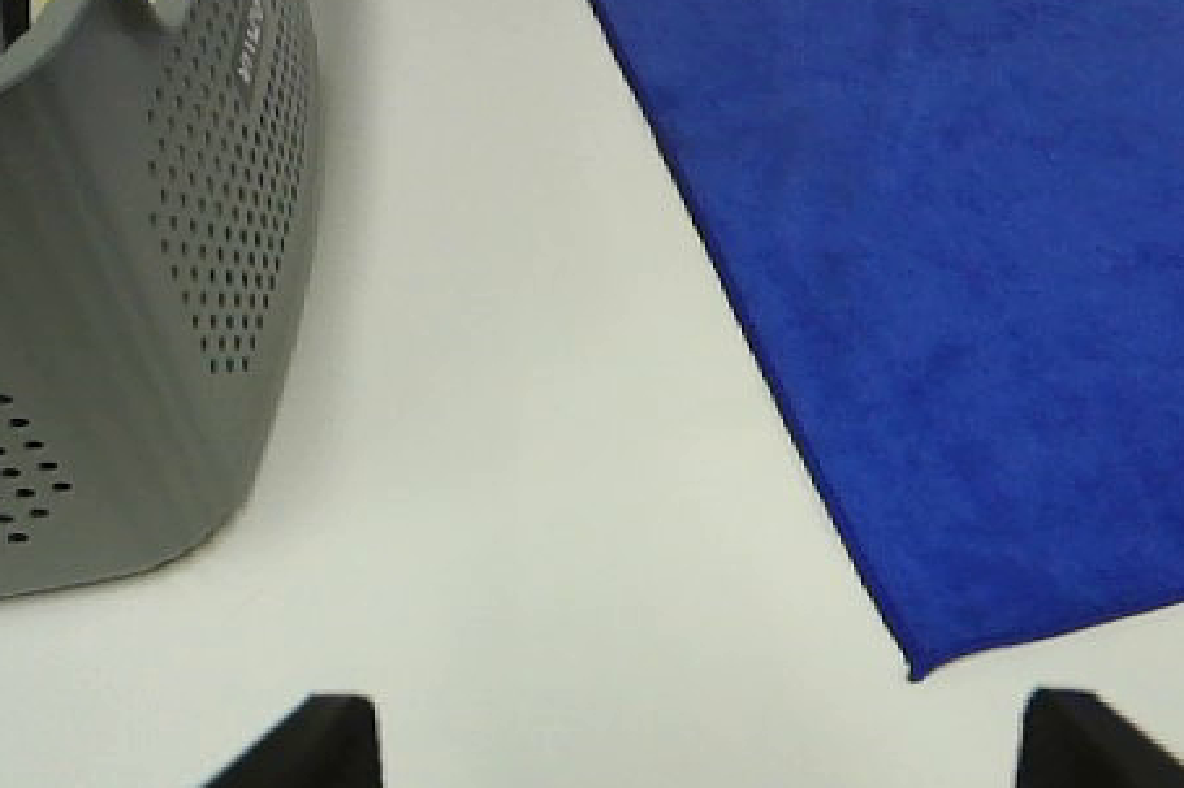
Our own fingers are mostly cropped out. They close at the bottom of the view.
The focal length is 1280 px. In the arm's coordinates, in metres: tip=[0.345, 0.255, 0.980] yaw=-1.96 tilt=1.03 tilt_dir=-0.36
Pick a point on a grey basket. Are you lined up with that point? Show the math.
Grey basket: at (79, 373)
Where the gripper would land if it went straight down: below the image
Gap right in the image ≈ -0.177 m
Gap up in the image ≈ 0.194 m
Image right, in the arm's axes = (cos(yaw), sin(yaw)) = (cos(-1.96), sin(-1.96)) = (-0.379, -0.925)
Image up, in the arm's axes = (-sin(yaw), cos(yaw)) = (0.925, -0.379)
Move = gap right × image right + gap up × image up = -0.177 × (-0.379, -0.925) + 0.194 × (0.925, -0.379) = (0.247, 0.090) m
Goal = tip + move = (0.345, 0.255) + (0.247, 0.090) = (0.592, 0.345) m
Distance to move = √(0.247² + 0.090²) = 0.263 m
Lined up (within 0.02 m)? 0.263 ≥ 0.02, so no
